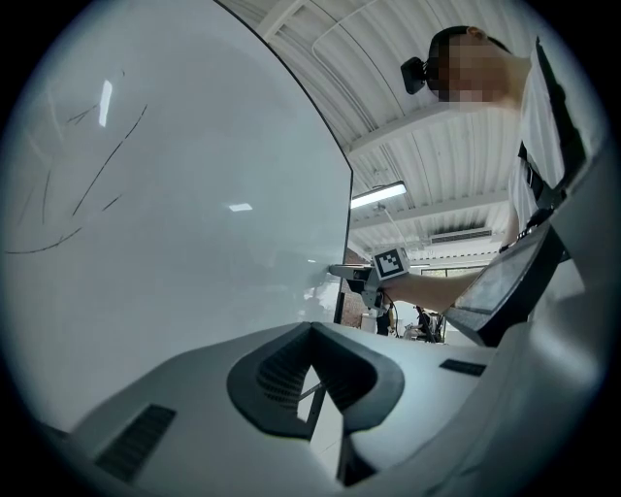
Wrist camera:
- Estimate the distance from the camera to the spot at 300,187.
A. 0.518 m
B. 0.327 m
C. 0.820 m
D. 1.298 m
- B.
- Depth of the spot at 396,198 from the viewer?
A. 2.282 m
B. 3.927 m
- A.
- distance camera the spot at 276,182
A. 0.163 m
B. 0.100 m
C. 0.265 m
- C.
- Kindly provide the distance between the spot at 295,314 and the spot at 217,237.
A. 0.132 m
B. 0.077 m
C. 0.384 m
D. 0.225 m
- D.
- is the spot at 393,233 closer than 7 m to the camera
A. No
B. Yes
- B.
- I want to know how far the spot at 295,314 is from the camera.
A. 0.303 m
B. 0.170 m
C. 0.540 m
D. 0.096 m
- A.
